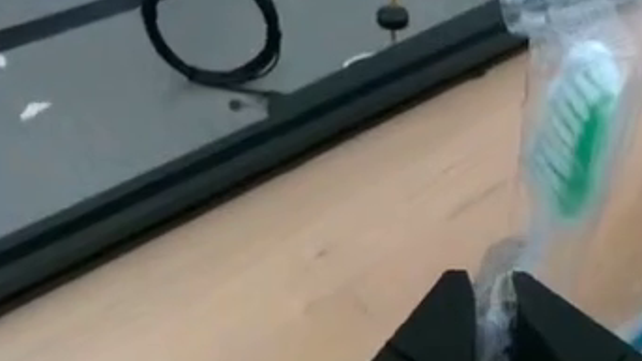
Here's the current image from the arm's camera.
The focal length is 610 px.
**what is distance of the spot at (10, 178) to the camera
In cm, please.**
I'd say 128.7 centimetres.

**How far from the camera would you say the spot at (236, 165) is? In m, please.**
About 0.275 metres from the camera.

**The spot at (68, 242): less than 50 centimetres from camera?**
Yes

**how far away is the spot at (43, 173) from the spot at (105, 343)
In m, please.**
They're about 1.143 metres apart.

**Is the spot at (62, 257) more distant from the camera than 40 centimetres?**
No

